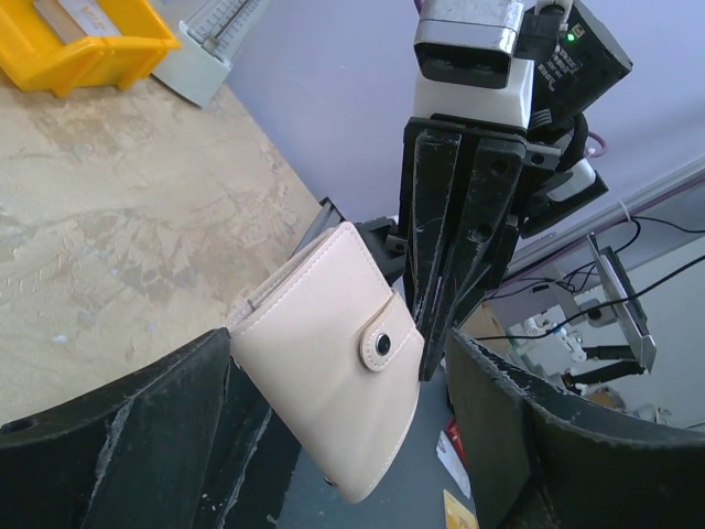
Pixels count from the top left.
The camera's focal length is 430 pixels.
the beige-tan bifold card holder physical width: 0.074 metres
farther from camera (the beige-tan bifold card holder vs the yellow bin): The yellow bin
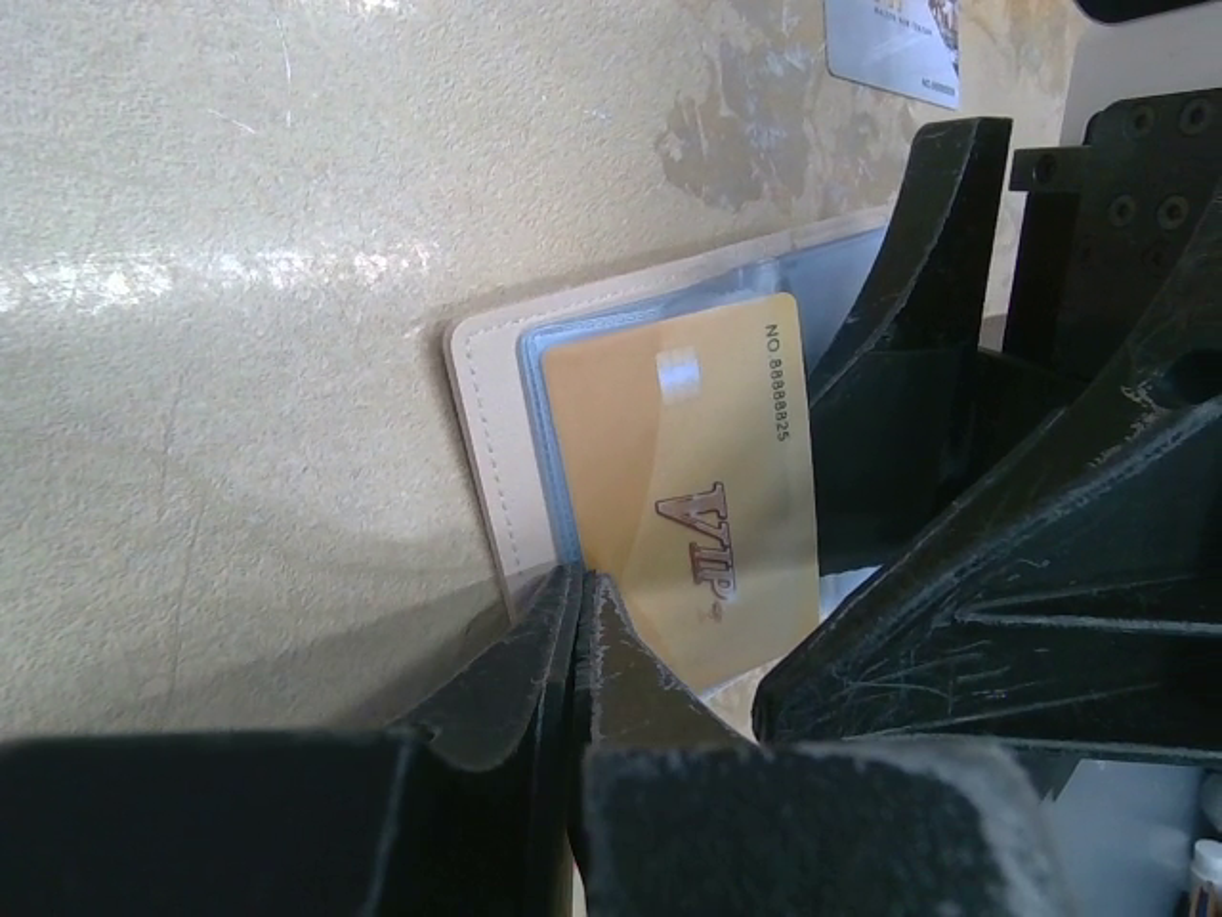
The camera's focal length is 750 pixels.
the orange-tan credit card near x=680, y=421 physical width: 0.052 metres
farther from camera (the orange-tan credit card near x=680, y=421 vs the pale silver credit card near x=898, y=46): The pale silver credit card
